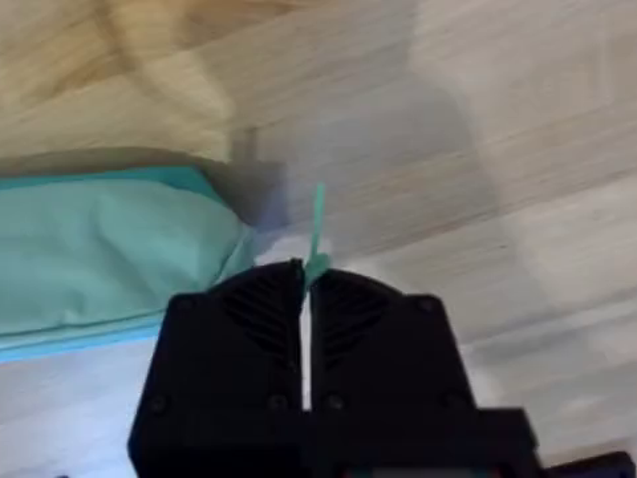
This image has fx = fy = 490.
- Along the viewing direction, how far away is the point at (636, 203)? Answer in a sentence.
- The camera is 0.28 m from the point at (636, 203).
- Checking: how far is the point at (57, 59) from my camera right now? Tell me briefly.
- Somewhere near 0.22 m.
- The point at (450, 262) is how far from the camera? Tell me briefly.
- Somewhere near 0.29 m.
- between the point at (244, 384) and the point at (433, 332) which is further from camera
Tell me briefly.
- The point at (433, 332).
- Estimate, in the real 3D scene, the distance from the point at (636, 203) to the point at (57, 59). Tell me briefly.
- roughly 0.32 m
